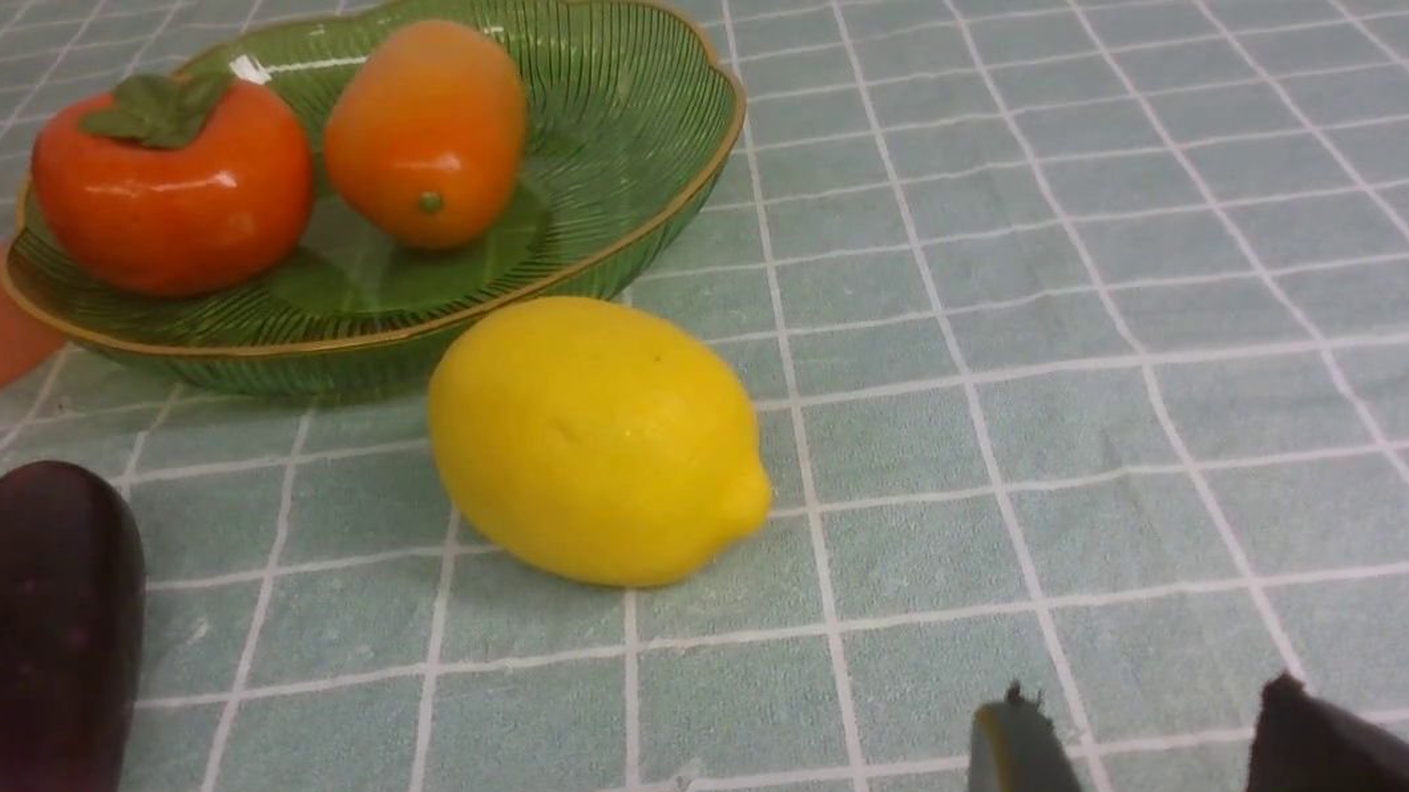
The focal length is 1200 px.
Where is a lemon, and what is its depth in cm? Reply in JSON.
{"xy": [598, 439], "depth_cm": 26.1}
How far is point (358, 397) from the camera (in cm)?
37.6
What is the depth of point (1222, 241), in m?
0.374
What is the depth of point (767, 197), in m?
0.433
